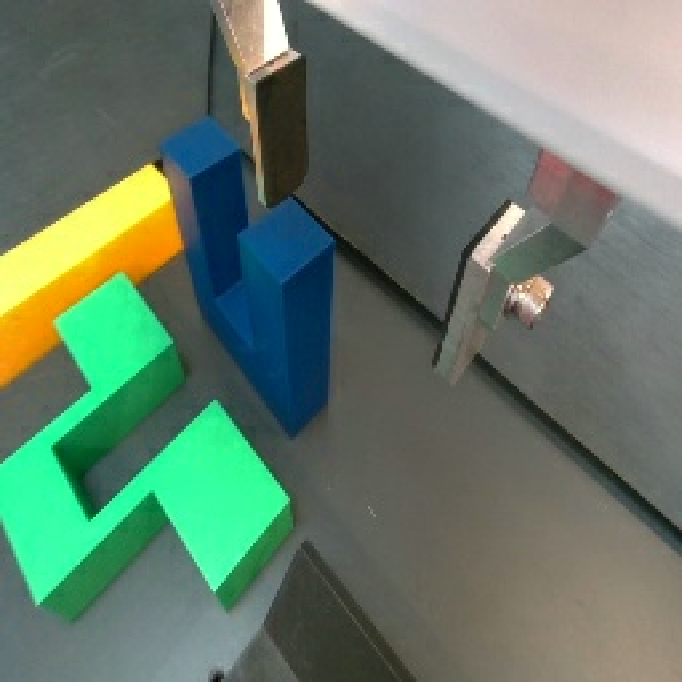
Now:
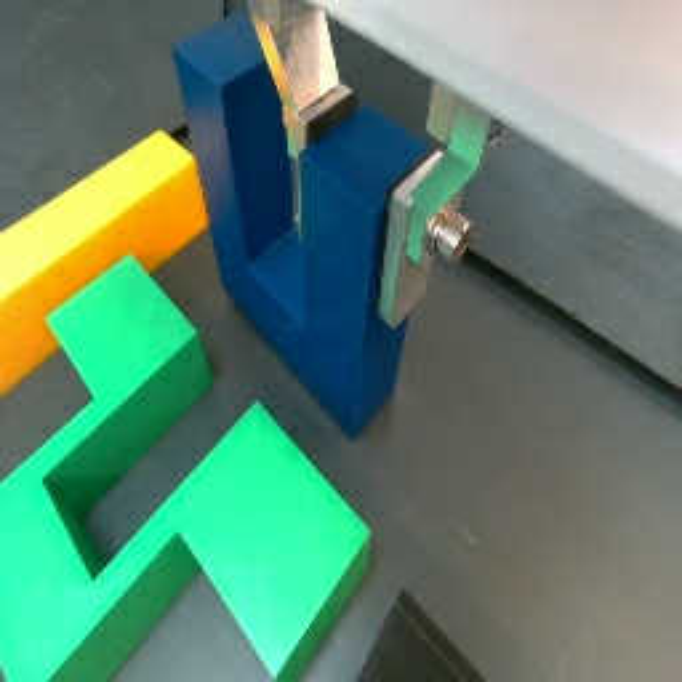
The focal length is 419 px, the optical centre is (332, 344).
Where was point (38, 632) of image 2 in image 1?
[51, 553]
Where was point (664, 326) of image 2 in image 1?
[532, 362]
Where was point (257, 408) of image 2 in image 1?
[215, 404]
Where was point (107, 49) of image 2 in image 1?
[107, 85]
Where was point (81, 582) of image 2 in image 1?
[80, 521]
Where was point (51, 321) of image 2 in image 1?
[57, 323]
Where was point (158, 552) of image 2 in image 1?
[137, 504]
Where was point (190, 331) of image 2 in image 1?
[167, 341]
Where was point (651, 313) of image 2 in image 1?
[524, 351]
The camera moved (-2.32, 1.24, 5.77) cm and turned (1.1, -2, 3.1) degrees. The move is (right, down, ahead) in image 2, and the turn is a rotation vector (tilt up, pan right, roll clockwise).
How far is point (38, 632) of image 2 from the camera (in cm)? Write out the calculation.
Same point in image 1: (51, 553)
Lens distortion: small, but non-square pixels can throw off triangulation
Depth ≈ 12.9 cm
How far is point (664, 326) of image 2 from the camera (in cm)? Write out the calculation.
Same point in image 1: (532, 362)
Lens distortion: small
Without the rotation = (532, 362) rotated by (-1.1, 2, -3.1) degrees = (551, 359)
Shift in x = 551 - 664 = -113 px
Pixels from centre = 551 - 332 = 219 px
Depth = (focal length · move right - pixels from centre · move ahead) / shift = (419 · (-2.32) - 219 · 5.77) / (-113) = (-972.08 - 1263.63) / (-113) = -2235.71 / (-113) = 19.8 cm
